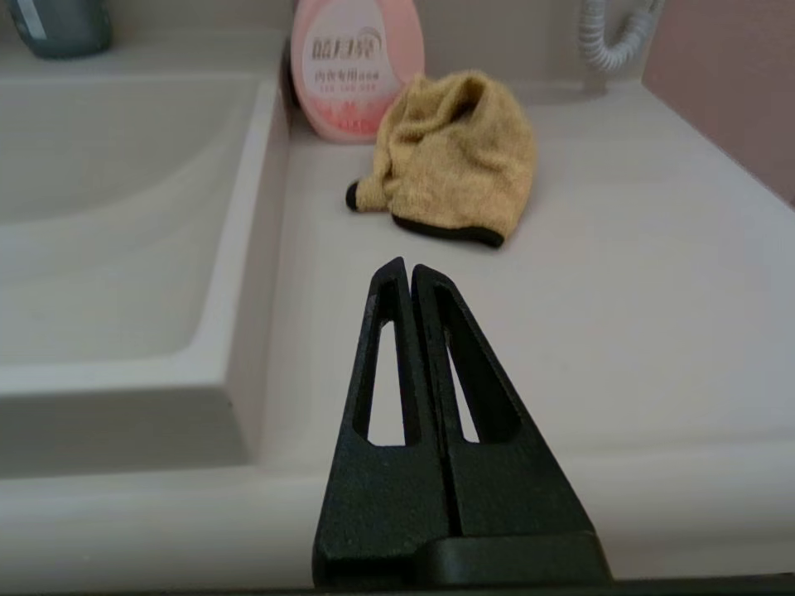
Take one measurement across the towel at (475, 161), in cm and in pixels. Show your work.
True size ≈ 12.2 cm
Opposite edges: (379, 128), (531, 181)
Size in pixels = √((531 - 379)² + (181 - 128)²) = 161 px
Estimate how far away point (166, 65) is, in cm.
45.1
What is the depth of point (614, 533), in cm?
22.4
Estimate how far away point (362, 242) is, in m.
0.360
